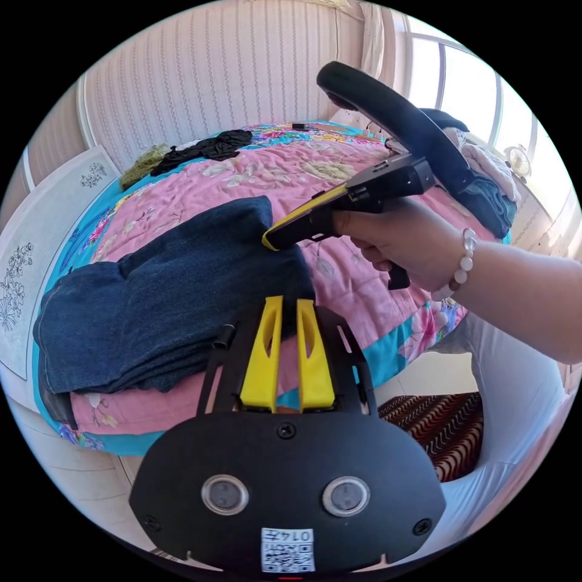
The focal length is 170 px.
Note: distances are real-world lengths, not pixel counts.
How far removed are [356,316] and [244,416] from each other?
0.21 metres

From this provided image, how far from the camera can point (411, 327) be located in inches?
9.89

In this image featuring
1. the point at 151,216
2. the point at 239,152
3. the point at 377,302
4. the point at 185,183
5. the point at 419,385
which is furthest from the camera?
the point at 419,385

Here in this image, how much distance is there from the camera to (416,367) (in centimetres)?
78.0

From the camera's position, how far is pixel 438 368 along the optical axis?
0.76m

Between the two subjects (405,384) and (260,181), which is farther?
(405,384)

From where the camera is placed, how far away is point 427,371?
0.76 metres

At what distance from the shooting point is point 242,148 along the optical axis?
2.262 ft

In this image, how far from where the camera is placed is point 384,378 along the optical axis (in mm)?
266

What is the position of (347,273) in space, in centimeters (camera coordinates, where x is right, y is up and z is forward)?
(8.8, 3.8, 26.6)

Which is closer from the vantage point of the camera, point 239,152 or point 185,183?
point 185,183

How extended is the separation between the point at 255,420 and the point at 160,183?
90.1cm

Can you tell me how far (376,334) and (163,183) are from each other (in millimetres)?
913

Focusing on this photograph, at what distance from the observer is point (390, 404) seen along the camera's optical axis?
2.103ft

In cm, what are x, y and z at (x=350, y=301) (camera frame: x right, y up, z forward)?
(8.4, -0.7, 24.4)

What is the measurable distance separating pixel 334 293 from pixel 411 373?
908mm

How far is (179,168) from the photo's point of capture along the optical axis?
0.62 m

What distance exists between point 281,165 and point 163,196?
0.44m

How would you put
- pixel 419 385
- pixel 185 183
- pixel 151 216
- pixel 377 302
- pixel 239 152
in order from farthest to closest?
pixel 419 385, pixel 239 152, pixel 185 183, pixel 151 216, pixel 377 302

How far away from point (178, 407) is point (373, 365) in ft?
0.98

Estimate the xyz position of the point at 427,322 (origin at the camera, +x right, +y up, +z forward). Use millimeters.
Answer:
(250, -49, 257)

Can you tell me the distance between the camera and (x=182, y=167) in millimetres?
627
